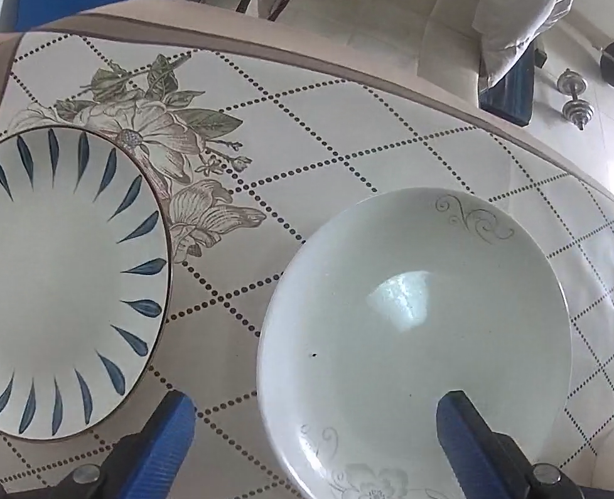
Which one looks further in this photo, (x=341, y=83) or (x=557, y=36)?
(x=557, y=36)

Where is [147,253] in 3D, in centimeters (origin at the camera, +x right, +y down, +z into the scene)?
(-8.7, 0.1, 19.7)

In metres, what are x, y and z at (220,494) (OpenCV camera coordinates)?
(-0.053, 0.143, 0.189)

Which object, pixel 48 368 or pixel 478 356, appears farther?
pixel 478 356

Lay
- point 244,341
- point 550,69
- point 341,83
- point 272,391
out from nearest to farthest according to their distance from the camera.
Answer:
1. point 272,391
2. point 244,341
3. point 341,83
4. point 550,69

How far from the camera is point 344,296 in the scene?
22.5cm

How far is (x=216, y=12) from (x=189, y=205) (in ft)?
0.520

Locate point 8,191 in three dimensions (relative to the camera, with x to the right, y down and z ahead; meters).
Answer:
(-0.192, -0.044, 0.192)

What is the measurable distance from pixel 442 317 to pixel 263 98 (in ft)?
0.610

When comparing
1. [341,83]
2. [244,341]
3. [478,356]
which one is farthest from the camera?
[341,83]

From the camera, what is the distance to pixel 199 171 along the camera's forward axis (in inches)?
8.87

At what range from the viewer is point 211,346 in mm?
207

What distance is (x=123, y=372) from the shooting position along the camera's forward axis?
0.587ft

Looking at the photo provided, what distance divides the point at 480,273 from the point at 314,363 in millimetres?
129

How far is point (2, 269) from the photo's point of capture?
0.624ft

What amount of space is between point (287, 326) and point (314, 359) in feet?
0.092

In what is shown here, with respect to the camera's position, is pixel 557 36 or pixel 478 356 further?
pixel 557 36

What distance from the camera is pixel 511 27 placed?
1.859ft

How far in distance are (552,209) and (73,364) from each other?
36.3cm

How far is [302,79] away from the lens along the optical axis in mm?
250

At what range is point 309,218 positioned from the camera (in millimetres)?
231

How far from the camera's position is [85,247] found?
0.201 meters

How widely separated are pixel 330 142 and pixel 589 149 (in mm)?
1634
